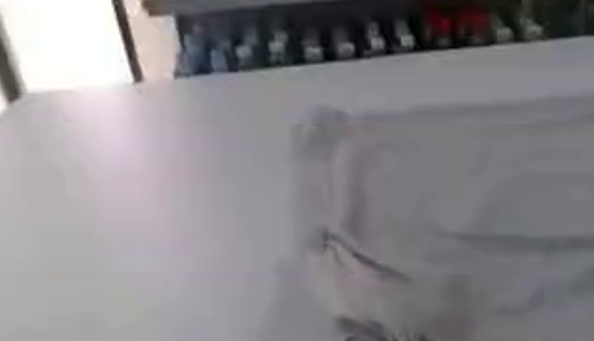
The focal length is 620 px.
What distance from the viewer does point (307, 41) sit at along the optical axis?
4.789 feet

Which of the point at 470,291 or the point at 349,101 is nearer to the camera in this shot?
the point at 470,291

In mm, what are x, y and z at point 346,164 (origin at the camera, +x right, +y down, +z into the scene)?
(34, -4, 412)

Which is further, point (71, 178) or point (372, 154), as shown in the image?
point (71, 178)

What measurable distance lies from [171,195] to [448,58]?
0.323m

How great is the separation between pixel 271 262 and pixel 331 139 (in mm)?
140

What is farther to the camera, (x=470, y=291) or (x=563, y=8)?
(x=563, y=8)

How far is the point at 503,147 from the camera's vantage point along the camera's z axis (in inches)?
16.01

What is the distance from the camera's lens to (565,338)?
0.792 ft

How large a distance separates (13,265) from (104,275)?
61 mm

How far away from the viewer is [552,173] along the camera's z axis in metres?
0.368

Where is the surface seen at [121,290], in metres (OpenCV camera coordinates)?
(-0.093, 0.065, 0.340)

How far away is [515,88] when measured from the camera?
0.519 m

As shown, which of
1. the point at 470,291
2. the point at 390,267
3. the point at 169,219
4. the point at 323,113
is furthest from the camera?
the point at 323,113

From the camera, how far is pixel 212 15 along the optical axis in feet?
5.271

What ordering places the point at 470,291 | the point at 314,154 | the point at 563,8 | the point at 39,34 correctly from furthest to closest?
1. the point at 39,34
2. the point at 563,8
3. the point at 314,154
4. the point at 470,291

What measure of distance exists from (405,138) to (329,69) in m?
0.202

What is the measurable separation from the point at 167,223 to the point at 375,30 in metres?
1.175

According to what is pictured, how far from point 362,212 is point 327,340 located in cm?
9.8

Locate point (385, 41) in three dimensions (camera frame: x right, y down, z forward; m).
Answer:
(0.207, -0.296, 1.418)

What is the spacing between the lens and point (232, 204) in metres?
0.405

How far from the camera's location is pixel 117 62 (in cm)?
211.7

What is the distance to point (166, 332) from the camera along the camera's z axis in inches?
11.93
